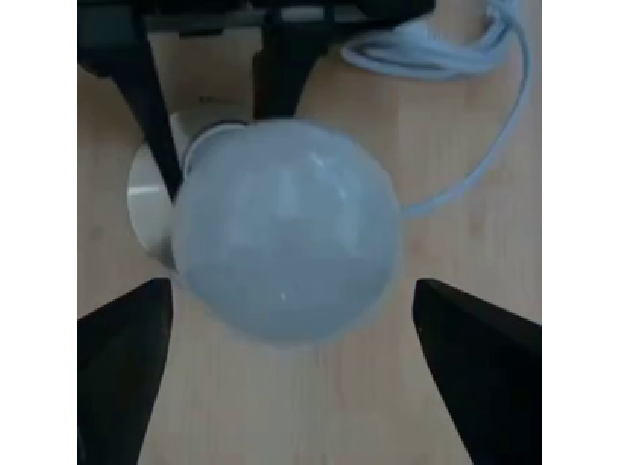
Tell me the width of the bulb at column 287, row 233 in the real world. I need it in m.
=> 0.060 metres
